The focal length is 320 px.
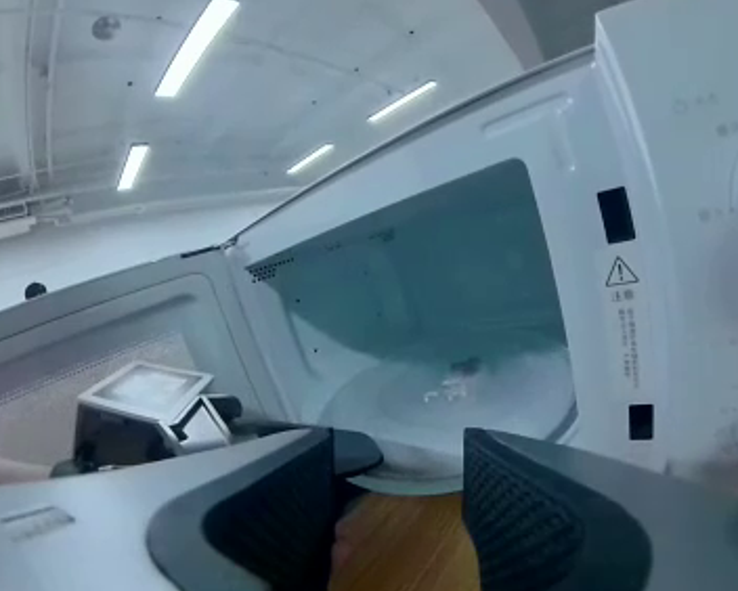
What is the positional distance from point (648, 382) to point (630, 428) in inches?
1.19

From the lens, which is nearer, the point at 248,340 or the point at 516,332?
the point at 248,340

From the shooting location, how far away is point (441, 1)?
2.54 m

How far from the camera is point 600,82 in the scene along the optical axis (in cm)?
8.9

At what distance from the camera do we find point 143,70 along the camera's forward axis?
2.56m

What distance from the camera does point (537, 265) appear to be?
36.8 cm

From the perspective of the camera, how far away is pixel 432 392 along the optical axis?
0.32 meters

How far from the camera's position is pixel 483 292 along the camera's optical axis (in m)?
0.43

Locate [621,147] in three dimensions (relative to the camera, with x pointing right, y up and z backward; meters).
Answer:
(0.096, 0.056, -0.092)

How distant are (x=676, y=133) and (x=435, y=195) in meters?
0.12

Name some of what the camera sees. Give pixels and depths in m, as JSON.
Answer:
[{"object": "turntable plate", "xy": [435, 369], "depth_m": 0.365}]

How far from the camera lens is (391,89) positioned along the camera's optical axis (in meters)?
4.06

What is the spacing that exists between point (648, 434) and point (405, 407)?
0.716ft

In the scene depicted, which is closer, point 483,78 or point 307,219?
point 307,219

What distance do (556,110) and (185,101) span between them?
14.870 feet

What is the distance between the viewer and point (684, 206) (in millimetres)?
70

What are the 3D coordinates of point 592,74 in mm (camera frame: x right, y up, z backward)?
(88, 88, -91)

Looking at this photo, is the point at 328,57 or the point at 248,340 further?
the point at 328,57
